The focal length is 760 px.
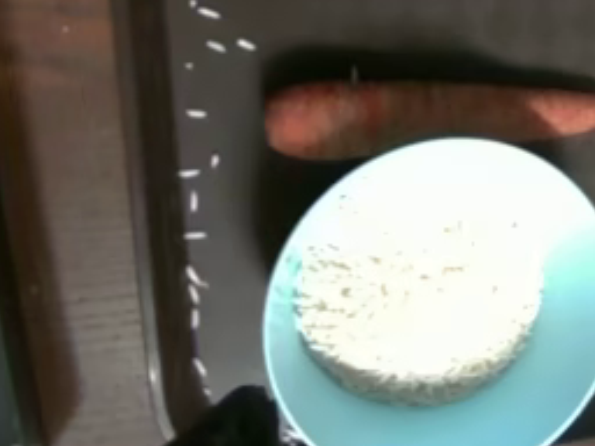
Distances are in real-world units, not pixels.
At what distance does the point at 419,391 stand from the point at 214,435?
0.214 m

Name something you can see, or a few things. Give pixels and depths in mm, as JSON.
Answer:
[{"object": "carrot", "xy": [431, 117], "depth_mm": 254}, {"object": "bowl", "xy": [440, 307], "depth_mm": 281}]

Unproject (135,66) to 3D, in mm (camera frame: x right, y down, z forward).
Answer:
(-52, -52, 262)

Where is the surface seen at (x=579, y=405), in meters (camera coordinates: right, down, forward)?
(0.096, 0.063, 0.251)

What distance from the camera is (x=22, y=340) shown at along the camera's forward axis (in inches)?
11.24

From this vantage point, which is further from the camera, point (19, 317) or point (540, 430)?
point (19, 317)

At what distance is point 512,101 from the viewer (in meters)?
0.259

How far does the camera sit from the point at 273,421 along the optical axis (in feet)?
0.328

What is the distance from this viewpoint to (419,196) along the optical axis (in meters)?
0.268

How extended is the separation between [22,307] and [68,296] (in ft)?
0.049

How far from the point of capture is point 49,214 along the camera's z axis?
0.275 meters

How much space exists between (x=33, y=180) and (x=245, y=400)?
0.201 m

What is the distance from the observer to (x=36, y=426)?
29.0 cm

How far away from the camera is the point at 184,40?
0.262 m

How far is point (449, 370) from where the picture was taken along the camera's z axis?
286 millimetres

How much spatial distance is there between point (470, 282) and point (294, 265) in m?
0.068
